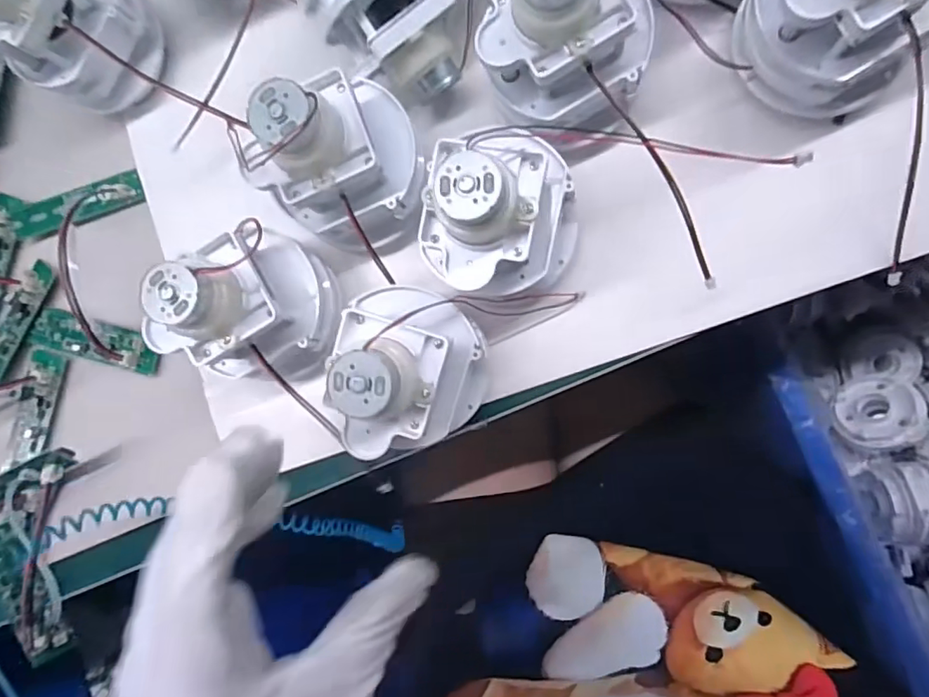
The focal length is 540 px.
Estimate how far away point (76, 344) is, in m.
0.292
